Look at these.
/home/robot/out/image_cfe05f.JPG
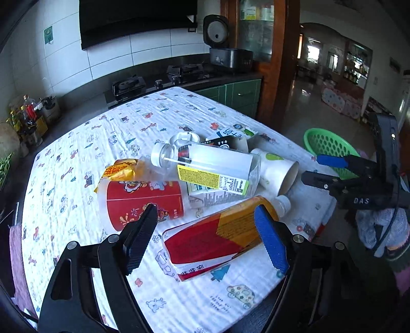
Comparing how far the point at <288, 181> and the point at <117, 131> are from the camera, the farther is the point at <117, 131>.
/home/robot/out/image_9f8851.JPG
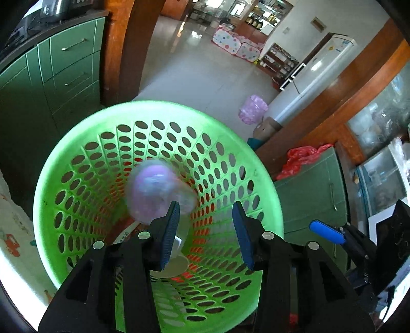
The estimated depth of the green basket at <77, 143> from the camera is 119 mm.
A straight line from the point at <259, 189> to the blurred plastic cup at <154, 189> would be 149 mm long.
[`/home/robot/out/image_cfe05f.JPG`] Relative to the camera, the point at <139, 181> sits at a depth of 215 mm.
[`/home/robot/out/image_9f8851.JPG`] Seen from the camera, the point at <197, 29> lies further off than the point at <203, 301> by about 2893 mm.
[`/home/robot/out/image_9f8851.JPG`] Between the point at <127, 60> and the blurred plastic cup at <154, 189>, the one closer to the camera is the blurred plastic cup at <154, 189>.
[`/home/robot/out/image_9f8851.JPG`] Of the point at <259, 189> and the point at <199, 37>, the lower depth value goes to the point at <259, 189>.
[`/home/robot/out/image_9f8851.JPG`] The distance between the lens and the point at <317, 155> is 677 mm.
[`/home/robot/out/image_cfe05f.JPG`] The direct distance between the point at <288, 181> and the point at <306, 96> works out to 3993 mm.
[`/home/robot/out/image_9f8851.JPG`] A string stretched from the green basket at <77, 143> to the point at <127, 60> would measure 918 mm.
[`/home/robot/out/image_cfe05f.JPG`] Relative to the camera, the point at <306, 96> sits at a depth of 3032 mm.
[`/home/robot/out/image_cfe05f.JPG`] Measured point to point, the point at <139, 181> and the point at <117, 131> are 316 mm apart.
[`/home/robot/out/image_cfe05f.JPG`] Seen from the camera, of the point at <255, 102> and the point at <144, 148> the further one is the point at <255, 102>.
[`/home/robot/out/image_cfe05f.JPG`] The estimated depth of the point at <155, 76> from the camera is 998 mm.
